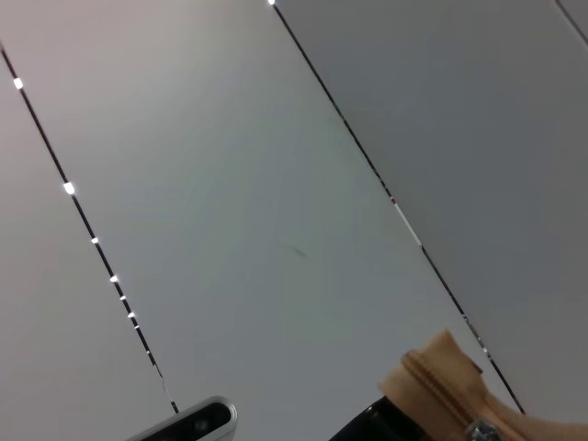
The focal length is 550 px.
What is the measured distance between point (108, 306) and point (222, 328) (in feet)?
0.490

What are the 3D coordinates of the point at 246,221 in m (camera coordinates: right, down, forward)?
(-0.075, 0.000, 0.779)

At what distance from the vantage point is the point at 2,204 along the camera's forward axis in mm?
732

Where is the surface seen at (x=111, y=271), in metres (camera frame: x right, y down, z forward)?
(-0.248, 0.065, 0.736)

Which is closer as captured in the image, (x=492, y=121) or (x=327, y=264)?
(x=492, y=121)

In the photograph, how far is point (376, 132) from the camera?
0.784m

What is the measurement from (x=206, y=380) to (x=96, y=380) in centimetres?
13.5

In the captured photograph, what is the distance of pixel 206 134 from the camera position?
79.7 centimetres

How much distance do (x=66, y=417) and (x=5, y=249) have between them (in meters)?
0.226

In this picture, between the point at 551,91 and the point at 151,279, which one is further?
the point at 151,279

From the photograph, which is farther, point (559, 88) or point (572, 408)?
point (572, 408)

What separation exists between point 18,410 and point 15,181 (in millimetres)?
290

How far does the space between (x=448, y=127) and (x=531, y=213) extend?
0.136m

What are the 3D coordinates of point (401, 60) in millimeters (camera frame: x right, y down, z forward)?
(122, -194, 671)

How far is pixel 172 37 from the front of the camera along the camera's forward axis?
0.822 m

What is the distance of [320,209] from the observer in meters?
0.802

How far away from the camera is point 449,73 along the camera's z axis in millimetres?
614

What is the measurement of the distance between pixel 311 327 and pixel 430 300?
0.177 metres

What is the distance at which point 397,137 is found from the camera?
74.9 cm

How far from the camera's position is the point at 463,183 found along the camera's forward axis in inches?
26.92

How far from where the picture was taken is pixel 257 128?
32.00 inches
